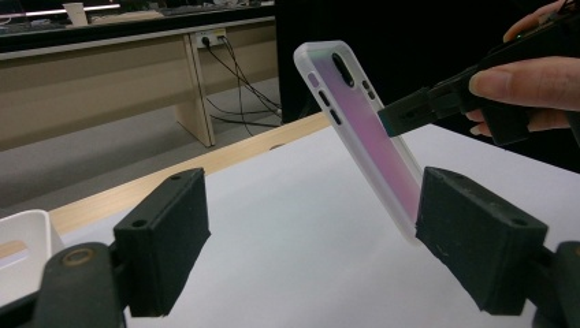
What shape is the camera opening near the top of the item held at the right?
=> A rounded, elongated oval
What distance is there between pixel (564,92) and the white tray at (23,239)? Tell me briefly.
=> Around 38.6 cm.
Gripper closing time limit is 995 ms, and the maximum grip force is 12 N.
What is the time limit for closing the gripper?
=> 995 ms
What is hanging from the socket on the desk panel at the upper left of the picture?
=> Those are dark electrical cables.
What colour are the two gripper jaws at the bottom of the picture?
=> Black
